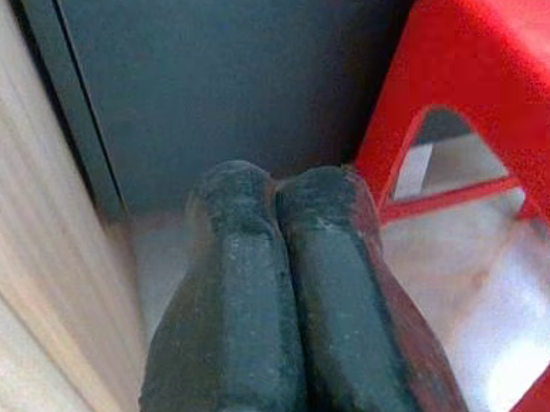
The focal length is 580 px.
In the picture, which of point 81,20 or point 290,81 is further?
point 290,81

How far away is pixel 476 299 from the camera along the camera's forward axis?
73.1 centimetres

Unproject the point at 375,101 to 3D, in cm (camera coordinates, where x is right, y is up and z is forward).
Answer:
(8.2, 8.7, 48.3)

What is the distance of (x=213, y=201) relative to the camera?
81 millimetres

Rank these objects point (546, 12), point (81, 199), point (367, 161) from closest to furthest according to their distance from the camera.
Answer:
point (546, 12) < point (81, 199) < point (367, 161)

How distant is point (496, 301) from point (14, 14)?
2.049 ft

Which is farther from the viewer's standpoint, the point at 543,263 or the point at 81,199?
the point at 543,263

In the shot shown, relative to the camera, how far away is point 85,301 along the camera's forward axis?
35.2cm

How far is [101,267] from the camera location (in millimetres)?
437

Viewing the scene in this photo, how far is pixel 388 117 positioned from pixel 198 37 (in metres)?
0.160

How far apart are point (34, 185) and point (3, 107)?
0.149 ft

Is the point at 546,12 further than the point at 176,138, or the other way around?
the point at 176,138

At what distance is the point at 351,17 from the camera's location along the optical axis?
40.6cm

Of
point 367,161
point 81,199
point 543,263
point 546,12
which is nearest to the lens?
point 546,12

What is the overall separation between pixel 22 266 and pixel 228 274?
0.214m

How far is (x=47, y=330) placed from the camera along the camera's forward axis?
0.925 ft

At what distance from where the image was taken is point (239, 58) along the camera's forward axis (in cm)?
40.7

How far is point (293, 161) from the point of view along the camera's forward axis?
20.24 inches

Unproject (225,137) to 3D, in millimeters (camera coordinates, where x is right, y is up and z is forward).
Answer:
(-41, 57, 468)

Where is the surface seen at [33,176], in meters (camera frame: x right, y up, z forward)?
(-0.126, 0.015, 0.294)

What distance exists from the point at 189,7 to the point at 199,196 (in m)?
0.305

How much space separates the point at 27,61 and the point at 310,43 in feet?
0.637

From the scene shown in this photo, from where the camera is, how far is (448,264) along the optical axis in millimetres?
755
